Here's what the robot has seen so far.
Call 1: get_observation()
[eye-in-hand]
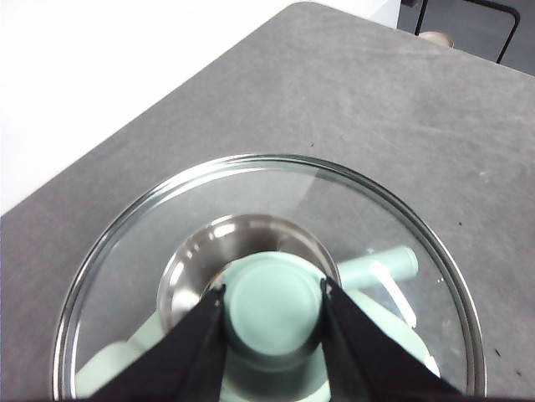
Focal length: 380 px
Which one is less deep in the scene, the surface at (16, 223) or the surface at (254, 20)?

The surface at (16, 223)

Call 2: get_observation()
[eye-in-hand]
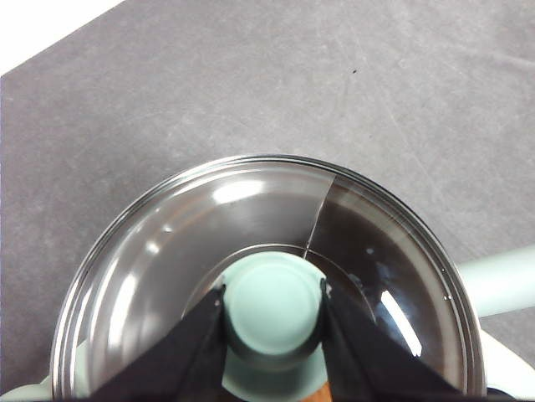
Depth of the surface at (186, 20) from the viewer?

~460 millimetres

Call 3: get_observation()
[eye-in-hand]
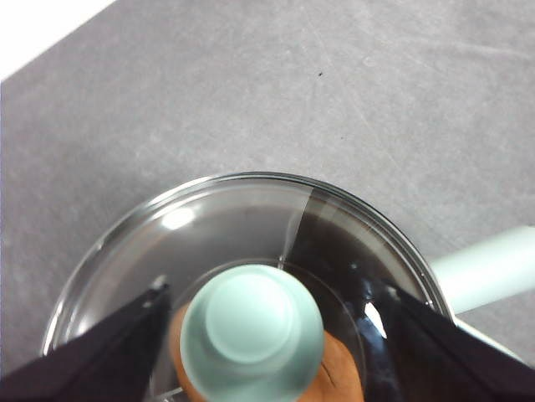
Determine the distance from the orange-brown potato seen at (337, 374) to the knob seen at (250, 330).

~59 millimetres

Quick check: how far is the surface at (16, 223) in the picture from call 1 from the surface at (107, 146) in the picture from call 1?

~172 millimetres

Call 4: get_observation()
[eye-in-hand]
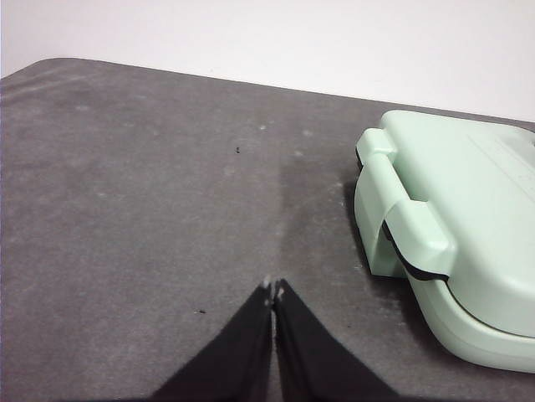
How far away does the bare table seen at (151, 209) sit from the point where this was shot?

~334 millimetres

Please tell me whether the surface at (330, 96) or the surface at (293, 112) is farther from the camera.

The surface at (330, 96)

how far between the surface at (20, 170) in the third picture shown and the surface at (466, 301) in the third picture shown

~382 millimetres

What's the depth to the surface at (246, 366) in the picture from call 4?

~75 millimetres

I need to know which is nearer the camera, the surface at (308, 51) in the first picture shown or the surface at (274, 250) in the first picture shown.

The surface at (274, 250) in the first picture shown

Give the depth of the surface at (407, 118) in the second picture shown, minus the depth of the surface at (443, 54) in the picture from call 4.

-270 millimetres

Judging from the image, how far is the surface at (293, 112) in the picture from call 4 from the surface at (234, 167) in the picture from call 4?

~215 millimetres

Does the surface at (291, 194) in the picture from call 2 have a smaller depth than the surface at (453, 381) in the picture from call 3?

No

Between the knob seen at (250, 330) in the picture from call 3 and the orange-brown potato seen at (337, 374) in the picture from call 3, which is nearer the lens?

The knob

